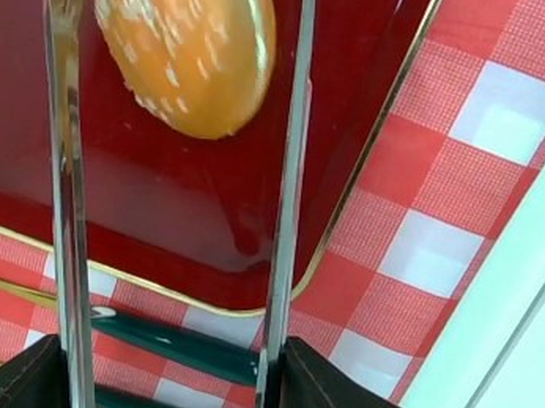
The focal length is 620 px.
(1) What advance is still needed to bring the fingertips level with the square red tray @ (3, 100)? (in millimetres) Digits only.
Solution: 120
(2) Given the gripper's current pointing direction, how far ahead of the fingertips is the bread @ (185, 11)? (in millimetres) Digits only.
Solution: 95
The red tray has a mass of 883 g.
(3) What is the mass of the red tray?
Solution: The red tray has a mass of 883 g.
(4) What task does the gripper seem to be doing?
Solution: It seems to be reaching over a table setting, perhaps to pick up or place the bun.
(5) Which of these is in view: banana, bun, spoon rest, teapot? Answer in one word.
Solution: Bun
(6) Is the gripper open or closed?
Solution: The gripper is open.
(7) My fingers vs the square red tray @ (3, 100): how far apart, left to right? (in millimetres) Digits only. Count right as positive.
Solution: -66
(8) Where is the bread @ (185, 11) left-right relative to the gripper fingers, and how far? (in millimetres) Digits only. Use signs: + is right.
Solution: 4
